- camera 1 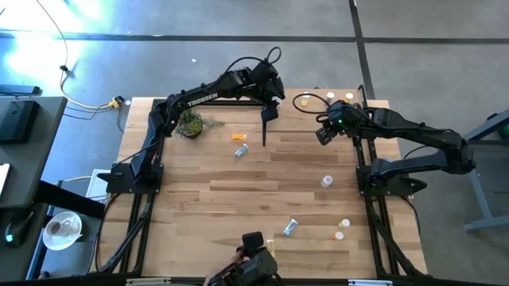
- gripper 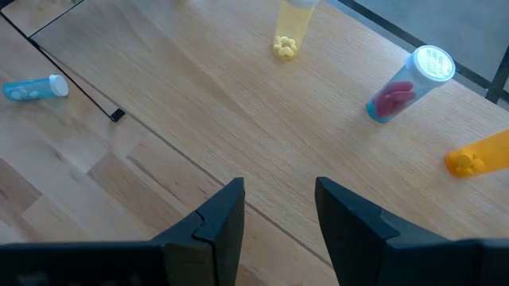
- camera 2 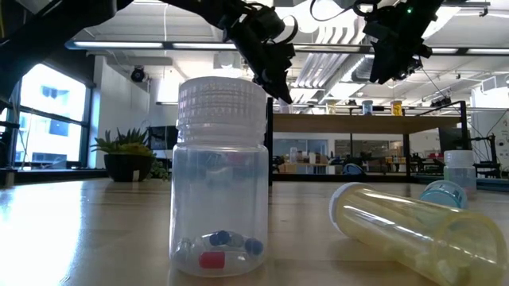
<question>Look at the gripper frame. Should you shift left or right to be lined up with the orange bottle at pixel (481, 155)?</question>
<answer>For the orange bottle at pixel (481, 155), it's right.</answer>
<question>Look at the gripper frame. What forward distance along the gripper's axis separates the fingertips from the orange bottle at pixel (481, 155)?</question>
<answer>Close to 6.4 centimeters.</answer>
